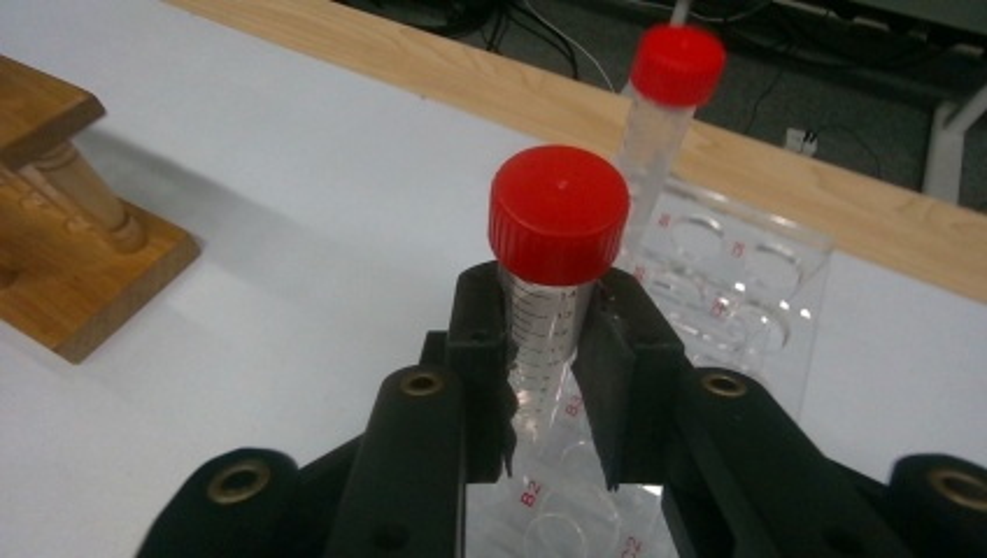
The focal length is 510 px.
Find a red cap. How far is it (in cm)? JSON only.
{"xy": [559, 203], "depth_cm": 6.1}
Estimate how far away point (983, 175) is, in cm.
123.5
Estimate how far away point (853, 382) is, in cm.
21.1
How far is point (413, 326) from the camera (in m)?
0.219
